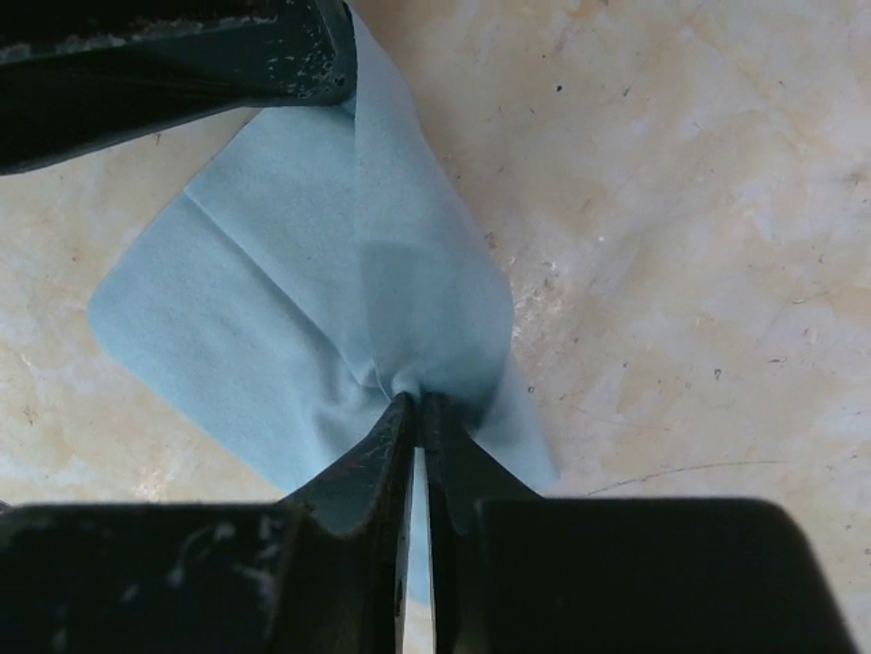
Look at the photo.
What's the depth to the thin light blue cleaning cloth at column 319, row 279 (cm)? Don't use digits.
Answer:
Fourteen centimetres.
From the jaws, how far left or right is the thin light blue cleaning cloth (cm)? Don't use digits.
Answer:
Left three centimetres.
